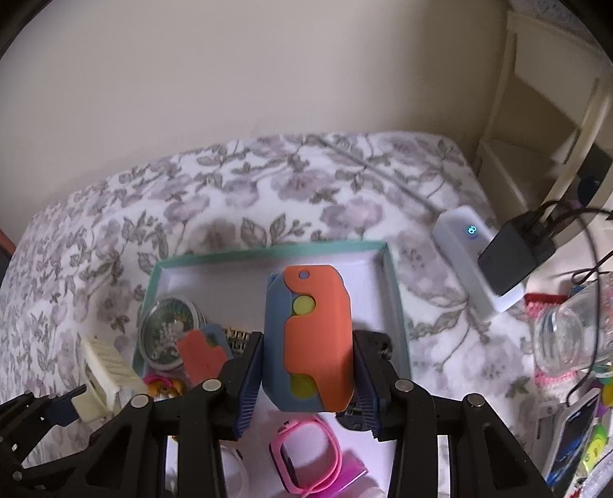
> What distance is the point at (x=269, y=134) from the camera at?
393 mm.
> Can you tell me whether the black charger at (x=514, y=259) or the orange-and-blue toy at (x=308, y=331) is closer to the camera?
The orange-and-blue toy.
> Give me the depth of the cream clip at (x=104, y=370).
91 mm.
> In this picture, how far from the camera is the box at (x=268, y=251)?
222 mm.
> Is the distance from the camera to the white power bank at (x=470, y=255) greater than the distance to the point at (x=127, y=196)?
No.
> Does the point at (x=324, y=477) fall at a range of less than 93 mm from the camera?
No.
